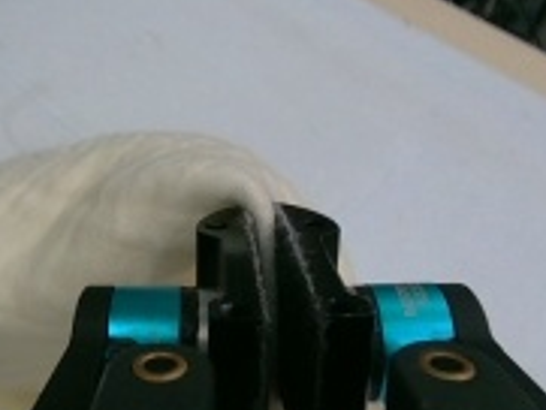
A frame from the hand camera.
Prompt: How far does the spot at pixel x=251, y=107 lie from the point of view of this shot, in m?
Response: approximately 0.321 metres

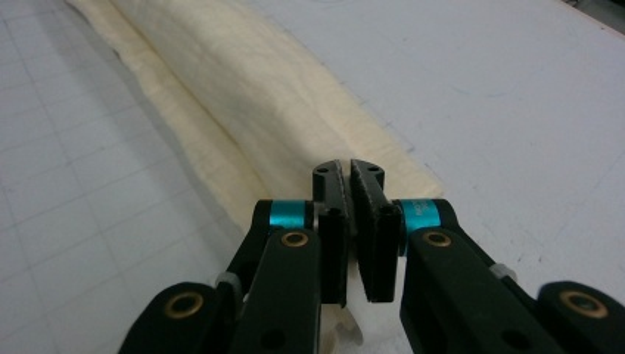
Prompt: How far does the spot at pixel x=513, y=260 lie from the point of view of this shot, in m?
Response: approximately 0.142 metres

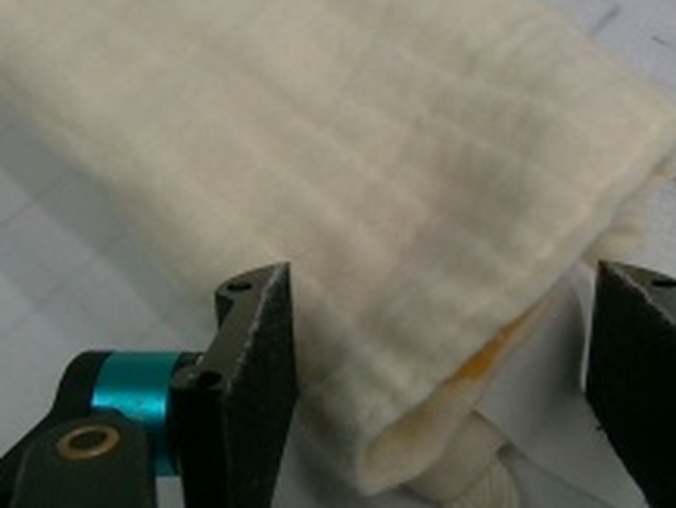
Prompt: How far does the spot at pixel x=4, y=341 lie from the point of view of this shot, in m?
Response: approximately 0.120 metres

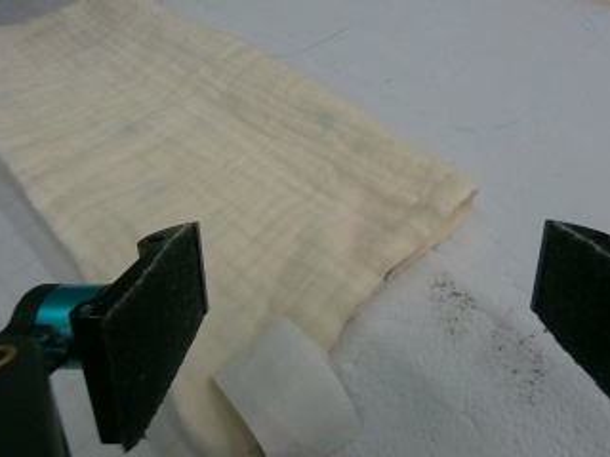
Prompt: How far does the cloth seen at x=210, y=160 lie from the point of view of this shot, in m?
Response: approximately 0.206 metres

